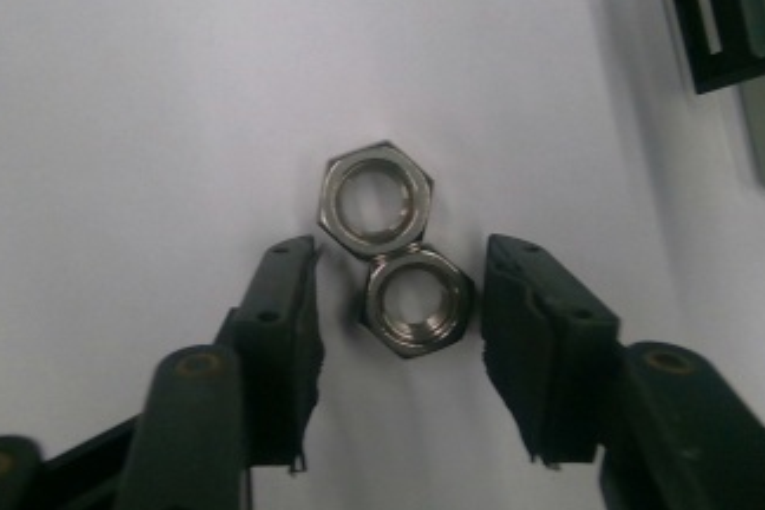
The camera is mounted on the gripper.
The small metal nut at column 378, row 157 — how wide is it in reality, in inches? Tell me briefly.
Best guess: 0.9 in.

